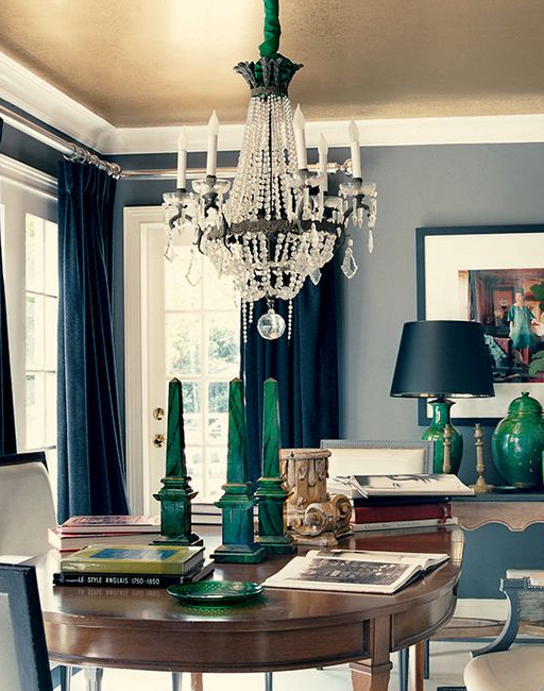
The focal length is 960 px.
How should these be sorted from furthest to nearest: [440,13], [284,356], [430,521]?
[284,356]
[440,13]
[430,521]

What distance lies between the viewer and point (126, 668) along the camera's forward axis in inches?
67.3

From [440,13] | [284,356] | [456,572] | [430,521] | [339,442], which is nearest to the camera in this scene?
[456,572]

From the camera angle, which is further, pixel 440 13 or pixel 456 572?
pixel 440 13

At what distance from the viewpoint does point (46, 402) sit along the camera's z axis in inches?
179

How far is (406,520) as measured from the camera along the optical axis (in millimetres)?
2536

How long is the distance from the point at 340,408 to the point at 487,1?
7.38 ft

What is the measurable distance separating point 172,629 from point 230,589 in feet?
0.57

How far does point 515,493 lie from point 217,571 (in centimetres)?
232

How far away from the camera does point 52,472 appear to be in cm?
457

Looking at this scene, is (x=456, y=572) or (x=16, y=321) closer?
(x=456, y=572)

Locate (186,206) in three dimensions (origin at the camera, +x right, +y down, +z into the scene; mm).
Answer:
(-270, -439, 3064)

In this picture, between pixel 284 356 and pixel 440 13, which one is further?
pixel 284 356

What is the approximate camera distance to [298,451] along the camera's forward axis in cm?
247

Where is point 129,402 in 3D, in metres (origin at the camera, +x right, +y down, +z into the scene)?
(-0.77, 0.31, 5.18)

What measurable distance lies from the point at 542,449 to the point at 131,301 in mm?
2302

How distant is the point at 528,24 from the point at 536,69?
21.3 inches

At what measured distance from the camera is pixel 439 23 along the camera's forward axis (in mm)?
3474

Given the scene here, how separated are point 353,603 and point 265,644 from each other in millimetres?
203

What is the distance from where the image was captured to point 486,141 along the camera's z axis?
15.9 feet

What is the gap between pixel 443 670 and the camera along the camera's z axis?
3.93 metres

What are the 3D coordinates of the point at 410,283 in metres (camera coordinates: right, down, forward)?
(0.71, -0.32, 4.89)

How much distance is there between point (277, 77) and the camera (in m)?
3.00
